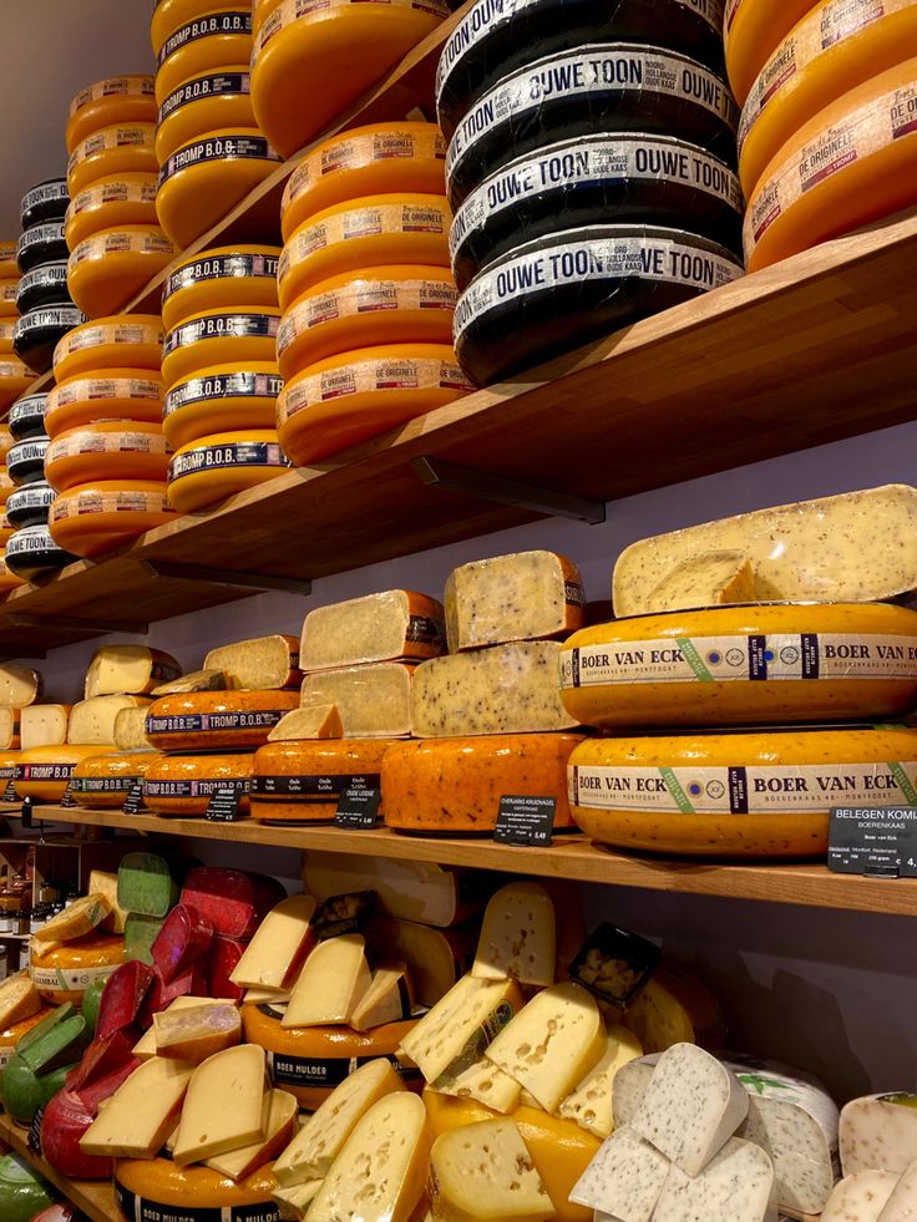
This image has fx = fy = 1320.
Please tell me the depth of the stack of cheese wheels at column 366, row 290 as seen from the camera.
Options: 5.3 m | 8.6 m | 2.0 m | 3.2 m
2.0 m

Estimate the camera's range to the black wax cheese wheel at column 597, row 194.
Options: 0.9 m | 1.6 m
1.6 m

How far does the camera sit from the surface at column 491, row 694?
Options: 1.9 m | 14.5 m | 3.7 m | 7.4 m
1.9 m

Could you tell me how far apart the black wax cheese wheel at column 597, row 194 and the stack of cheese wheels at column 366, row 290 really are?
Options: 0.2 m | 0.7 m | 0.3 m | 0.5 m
0.5 m

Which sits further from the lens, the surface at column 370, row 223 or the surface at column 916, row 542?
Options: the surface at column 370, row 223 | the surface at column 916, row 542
the surface at column 370, row 223

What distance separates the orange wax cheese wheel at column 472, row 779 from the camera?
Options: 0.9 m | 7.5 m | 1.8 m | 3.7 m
1.8 m

